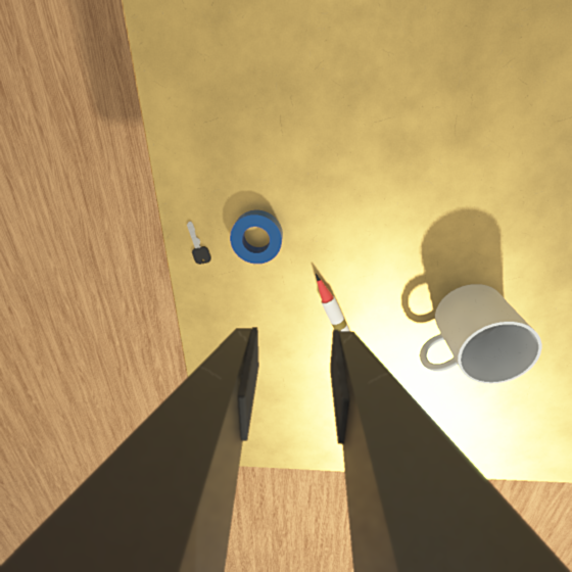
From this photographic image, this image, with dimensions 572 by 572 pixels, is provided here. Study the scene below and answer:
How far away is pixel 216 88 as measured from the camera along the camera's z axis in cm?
35.8

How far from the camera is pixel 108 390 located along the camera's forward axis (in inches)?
58.04

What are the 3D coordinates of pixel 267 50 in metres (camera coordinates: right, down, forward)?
(-0.018, -0.222, 0.341)

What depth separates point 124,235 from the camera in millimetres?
1148

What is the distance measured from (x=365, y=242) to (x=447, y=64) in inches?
7.37

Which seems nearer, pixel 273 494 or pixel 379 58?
pixel 379 58

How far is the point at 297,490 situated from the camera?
5.617 ft

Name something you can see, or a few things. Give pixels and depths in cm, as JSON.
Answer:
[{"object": "key", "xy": [198, 249], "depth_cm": 43.8}, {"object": "marker", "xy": [331, 307], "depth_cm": 44.7}, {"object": "mug", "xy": [488, 347], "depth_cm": 45.2}]

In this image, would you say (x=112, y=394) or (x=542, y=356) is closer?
(x=542, y=356)

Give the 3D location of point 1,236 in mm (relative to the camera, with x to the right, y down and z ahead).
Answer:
(-923, -161, 1174)

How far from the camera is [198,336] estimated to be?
0.503 meters

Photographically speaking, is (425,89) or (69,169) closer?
(425,89)

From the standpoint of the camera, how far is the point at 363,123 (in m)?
0.365

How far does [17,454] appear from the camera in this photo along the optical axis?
1.704m

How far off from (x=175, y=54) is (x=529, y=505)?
2.178 m

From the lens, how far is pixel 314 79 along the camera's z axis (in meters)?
0.349

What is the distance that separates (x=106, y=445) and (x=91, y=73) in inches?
58.57

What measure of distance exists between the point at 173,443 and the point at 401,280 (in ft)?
1.371
